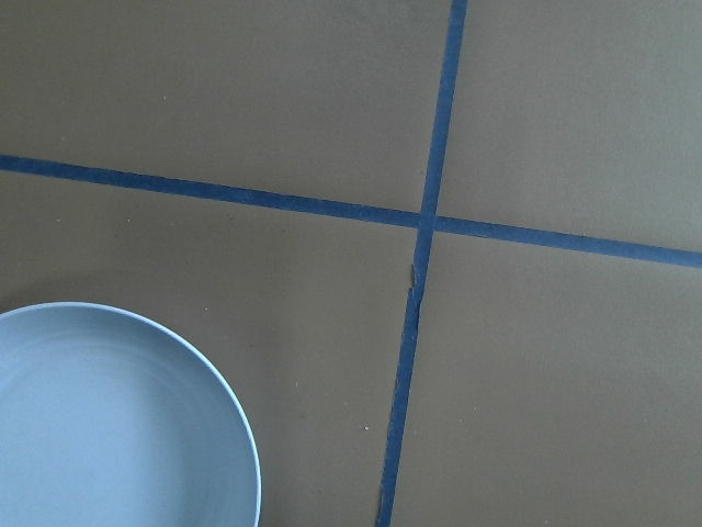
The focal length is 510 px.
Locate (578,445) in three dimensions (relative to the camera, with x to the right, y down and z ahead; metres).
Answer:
(0.152, 0.123, 0.340)

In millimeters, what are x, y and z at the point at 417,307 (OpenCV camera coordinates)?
(43, 30, 335)

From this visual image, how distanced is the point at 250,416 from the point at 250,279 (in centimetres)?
9.1

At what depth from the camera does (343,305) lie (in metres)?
0.334

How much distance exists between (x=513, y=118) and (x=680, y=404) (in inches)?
8.79

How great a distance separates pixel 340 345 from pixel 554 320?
14.3 centimetres

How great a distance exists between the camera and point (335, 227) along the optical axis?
33.2 centimetres

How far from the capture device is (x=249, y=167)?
0.330m

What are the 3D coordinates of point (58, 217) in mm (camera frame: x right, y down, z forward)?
(-191, -29, 329)

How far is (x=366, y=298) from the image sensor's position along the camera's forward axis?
33.4 centimetres

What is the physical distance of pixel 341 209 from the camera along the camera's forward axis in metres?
0.332

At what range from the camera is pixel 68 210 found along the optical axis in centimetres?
32.9

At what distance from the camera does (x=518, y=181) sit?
33.4 centimetres

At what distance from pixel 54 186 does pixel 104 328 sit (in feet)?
0.326

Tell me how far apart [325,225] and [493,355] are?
141 millimetres

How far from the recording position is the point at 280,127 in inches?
12.97

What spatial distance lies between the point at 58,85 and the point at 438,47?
0.808 feet

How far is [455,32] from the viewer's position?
1.082 ft
